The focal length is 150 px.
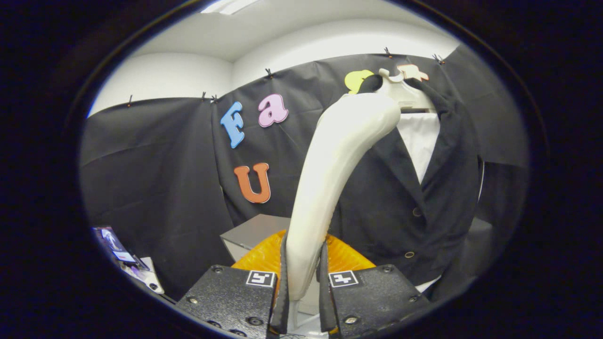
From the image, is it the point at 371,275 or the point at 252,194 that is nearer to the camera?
the point at 371,275

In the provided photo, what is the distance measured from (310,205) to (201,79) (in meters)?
1.79

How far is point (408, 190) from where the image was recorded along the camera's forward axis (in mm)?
234

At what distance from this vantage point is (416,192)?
22.4 centimetres

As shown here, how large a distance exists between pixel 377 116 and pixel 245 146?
0.98 meters

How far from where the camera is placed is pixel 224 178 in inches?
39.57

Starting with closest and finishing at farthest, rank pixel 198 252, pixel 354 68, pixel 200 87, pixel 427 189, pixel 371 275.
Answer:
1. pixel 371 275
2. pixel 427 189
3. pixel 354 68
4. pixel 198 252
5. pixel 200 87

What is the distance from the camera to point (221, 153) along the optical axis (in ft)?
3.26

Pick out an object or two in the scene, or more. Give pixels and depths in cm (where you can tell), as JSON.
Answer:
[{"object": "ceiling light", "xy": [229, 6]}, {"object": "steamer handle", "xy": [330, 174], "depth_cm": 10.4}]

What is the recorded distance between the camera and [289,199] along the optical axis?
0.90 m

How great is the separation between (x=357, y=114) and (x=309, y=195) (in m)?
0.08

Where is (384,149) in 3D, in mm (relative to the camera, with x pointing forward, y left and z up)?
(252, -146, 47)

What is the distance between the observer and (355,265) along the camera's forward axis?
7.3cm

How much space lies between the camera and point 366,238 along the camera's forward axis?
0.27 meters

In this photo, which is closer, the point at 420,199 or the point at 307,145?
the point at 420,199

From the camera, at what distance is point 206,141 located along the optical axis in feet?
3.08

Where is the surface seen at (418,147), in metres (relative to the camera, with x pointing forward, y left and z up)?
(0.233, -0.220, 0.054)

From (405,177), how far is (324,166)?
0.695 ft
